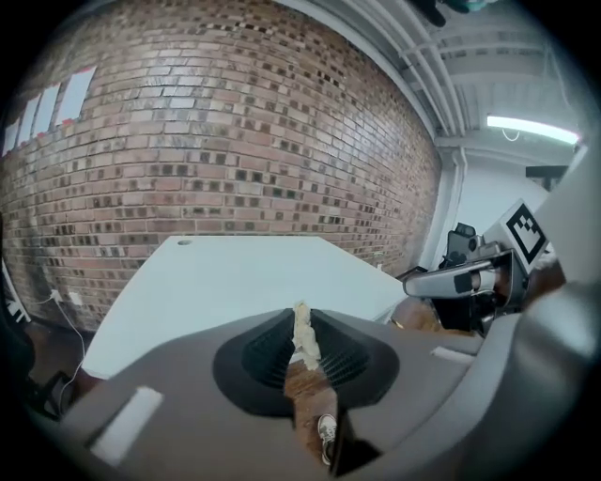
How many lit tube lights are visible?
Just one
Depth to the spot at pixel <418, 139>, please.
Around 124 centimetres.
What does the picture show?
It shows a fisheye view over a gripper towards an empty white table and a brick wall, with robotic equipment on the right.
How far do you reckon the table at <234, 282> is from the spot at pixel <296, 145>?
roughly 69 centimetres
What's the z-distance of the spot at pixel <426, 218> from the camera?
I'd say 201 centimetres.
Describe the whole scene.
A white tabletop stands in front of a brick wall, seen through a wide fisheye lens. Dark gripper parts fill the bottom of the view, and another mechanical device with a black-and-white square marker is at the right. White pipes run along the ceiling near a bright light.
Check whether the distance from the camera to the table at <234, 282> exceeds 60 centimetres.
Nope
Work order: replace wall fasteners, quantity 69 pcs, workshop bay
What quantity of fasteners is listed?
The work order lists 69 pcs.
